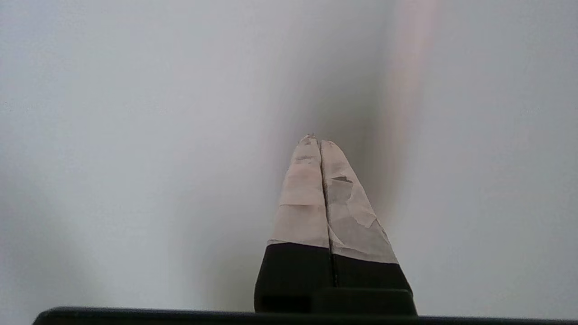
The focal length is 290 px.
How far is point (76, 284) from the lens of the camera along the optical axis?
1.492 ft

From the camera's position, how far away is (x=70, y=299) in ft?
1.559

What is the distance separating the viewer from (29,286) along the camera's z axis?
1.546ft

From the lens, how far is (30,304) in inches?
19.47

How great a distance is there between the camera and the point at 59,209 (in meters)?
0.377
